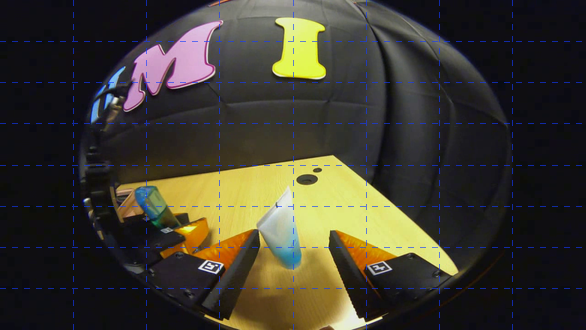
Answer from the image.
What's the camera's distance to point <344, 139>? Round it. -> Point <344, 139> is at a depth of 50 centimeters.
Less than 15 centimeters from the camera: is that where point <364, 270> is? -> Yes
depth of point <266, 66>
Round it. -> Measured from the camera, point <266, 66> is 30 centimeters away.
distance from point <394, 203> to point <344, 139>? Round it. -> Taking depth into account, point <394, 203> and point <344, 139> are 40 centimeters apart.
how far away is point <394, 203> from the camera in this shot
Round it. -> By my estimate, point <394, 203> is 53 centimeters from the camera.
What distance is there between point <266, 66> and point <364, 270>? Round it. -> Measured point to point, point <266, 66> and point <364, 270> are 46 centimeters apart.
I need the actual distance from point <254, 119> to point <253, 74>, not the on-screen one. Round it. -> From point <254, 119> to point <253, 74> it is 15 centimeters.
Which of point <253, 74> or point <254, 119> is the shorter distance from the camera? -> Point <253, 74> and point <254, 119> differ in depth, and the closer of them is point <253, 74>.
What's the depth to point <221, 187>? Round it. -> Point <221, 187> lies at roughly 36 centimeters from the camera.
